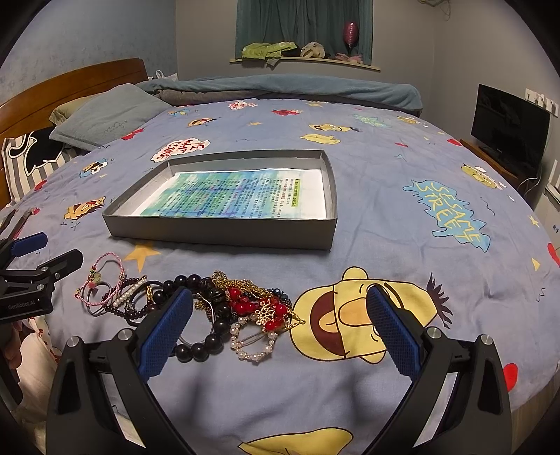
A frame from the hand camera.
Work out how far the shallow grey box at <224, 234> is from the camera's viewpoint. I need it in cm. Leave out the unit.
20.3
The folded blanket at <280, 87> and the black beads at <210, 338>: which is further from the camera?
folded blanket
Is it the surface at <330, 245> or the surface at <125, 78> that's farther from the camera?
surface at <125, 78>
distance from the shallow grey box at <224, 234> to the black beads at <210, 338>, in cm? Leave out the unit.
9.8
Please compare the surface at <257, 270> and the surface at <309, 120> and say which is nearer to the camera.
surface at <257, 270>
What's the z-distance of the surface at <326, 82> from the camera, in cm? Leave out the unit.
101.0
